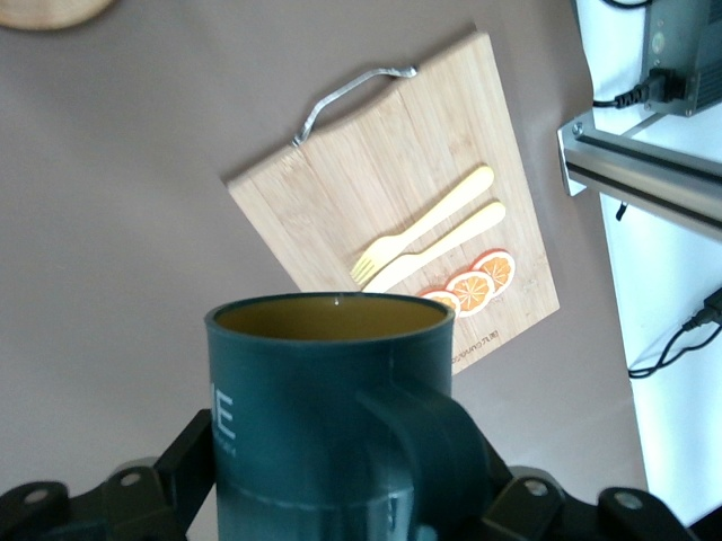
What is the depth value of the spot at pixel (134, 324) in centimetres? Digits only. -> 38.1
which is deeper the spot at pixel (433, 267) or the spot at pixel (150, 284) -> spot at pixel (433, 267)
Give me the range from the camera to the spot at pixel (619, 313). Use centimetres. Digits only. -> 60.8
